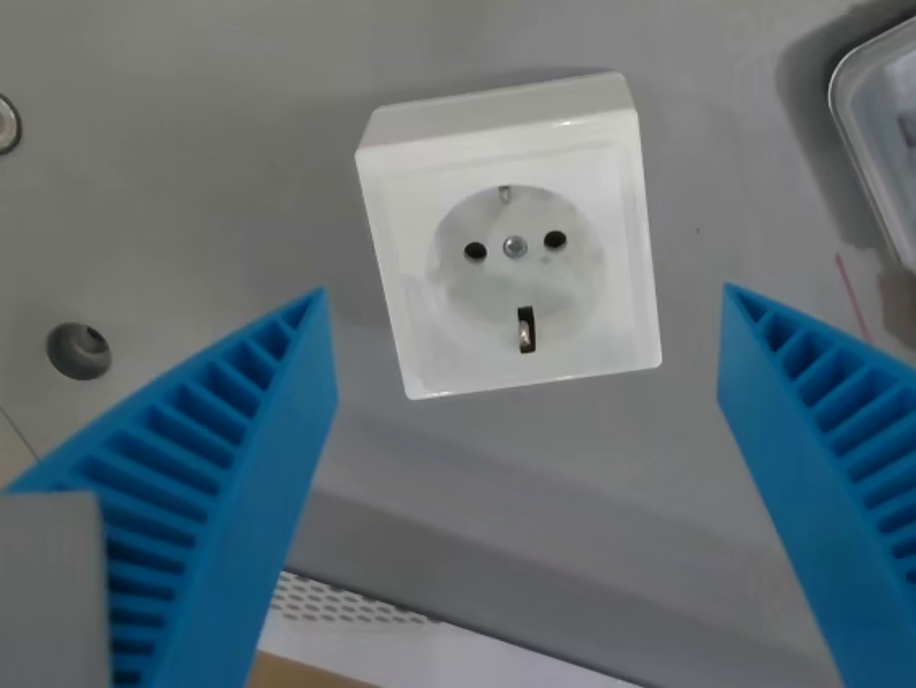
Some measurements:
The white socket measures 2in across.
